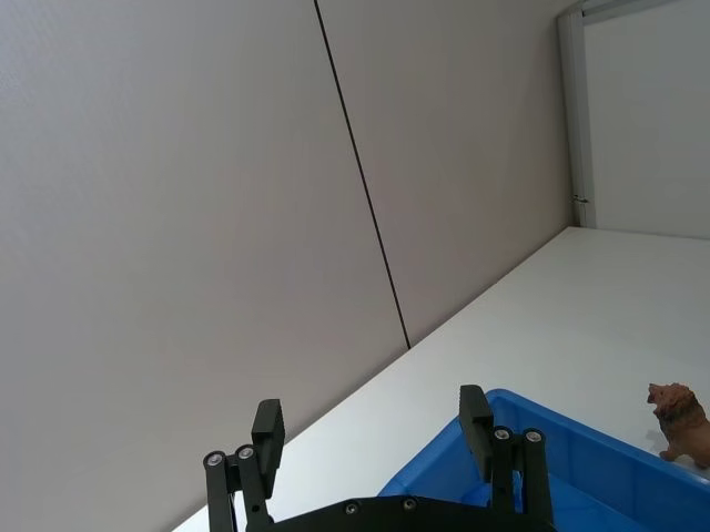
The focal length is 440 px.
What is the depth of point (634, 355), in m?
0.47
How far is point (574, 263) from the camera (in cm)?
68.5
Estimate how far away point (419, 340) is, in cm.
60.4
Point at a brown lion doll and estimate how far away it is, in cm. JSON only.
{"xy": [679, 412], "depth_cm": 32.6}
